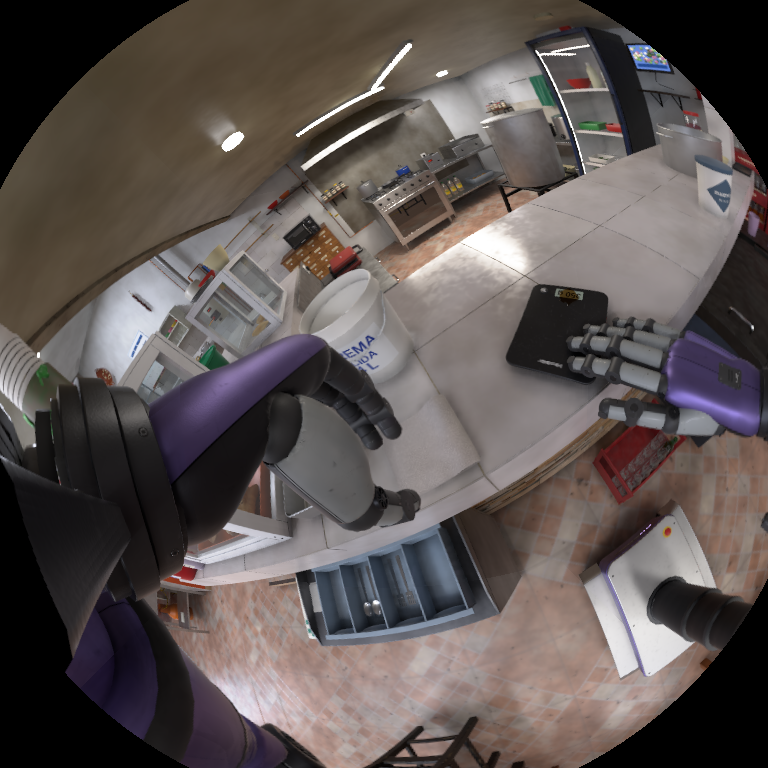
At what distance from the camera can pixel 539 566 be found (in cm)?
88.3

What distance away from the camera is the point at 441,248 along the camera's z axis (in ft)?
9.500

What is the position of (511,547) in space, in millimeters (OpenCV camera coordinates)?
(645, 827, 1021)

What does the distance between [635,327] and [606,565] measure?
0.984 metres

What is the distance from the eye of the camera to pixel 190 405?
8.0 centimetres

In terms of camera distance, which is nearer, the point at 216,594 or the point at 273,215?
the point at 216,594

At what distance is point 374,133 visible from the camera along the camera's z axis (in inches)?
99.43

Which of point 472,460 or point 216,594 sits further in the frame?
point 216,594

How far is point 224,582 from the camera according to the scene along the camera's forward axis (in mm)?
652

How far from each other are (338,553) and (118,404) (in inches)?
22.00

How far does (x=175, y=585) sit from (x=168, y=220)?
377.1 cm

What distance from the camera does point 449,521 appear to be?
0.667 meters

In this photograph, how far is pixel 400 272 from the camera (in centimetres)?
309.2

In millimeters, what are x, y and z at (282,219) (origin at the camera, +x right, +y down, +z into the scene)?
(-1513, -2453, 3126)

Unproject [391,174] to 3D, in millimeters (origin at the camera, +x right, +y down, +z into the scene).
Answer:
(114, -3185, 3047)

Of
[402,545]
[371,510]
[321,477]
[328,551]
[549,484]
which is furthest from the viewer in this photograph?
[549,484]

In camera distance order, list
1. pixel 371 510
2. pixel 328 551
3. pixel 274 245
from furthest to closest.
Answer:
pixel 274 245 → pixel 328 551 → pixel 371 510

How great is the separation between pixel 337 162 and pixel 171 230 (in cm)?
267.0

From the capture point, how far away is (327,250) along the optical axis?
3.288m

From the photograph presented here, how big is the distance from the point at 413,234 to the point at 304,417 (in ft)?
11.975

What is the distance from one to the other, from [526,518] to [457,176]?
4.679 metres

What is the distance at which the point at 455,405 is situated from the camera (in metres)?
0.456
